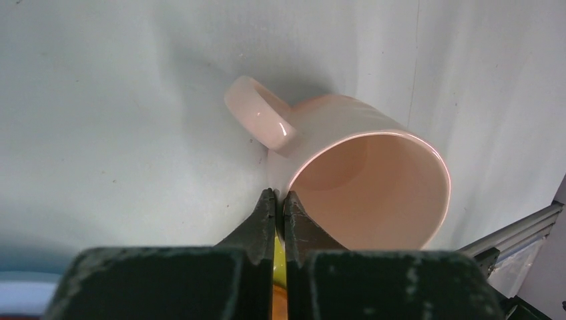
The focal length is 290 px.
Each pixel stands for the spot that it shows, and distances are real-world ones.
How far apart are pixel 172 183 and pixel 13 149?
8.0cm

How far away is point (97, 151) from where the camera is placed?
16.1 cm

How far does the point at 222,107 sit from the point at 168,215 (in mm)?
83

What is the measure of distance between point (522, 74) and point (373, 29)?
0.232 meters

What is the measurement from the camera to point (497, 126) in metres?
0.344

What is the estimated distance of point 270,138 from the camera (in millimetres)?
131

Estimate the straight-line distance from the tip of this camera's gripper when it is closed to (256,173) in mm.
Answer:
69

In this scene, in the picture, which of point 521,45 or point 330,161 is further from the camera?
point 521,45

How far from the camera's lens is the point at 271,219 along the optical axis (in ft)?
0.343

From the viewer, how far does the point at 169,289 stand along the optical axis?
0.031m

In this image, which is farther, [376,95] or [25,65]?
[376,95]

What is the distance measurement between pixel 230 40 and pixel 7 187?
0.470ft

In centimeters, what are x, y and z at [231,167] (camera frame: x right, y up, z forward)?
(-3.8, -0.5, 20.4)

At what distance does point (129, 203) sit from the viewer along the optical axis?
0.180 meters

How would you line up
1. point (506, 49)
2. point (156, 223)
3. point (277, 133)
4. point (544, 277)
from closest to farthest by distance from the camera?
point (277, 133) < point (156, 223) < point (506, 49) < point (544, 277)

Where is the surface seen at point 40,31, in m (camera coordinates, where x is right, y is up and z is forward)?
(-0.113, 0.060, 0.131)

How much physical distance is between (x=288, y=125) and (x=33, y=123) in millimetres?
129

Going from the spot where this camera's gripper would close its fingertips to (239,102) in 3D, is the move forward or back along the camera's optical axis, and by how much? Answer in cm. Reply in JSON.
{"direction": "back", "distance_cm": 2.3}

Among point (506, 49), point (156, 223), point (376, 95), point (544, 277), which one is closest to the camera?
point (156, 223)

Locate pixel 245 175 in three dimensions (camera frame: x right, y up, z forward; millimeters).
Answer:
(-29, -11, 211)

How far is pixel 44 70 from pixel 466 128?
36.4cm

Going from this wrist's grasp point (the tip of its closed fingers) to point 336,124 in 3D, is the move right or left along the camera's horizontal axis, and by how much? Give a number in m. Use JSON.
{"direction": "right", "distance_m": 0.025}

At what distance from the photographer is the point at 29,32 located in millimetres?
130

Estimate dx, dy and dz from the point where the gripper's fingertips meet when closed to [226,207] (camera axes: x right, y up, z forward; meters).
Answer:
(-0.042, -0.016, 0.065)

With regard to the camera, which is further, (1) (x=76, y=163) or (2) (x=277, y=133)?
(1) (x=76, y=163)

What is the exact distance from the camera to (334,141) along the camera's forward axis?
11.8cm

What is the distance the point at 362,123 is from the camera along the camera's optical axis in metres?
0.127
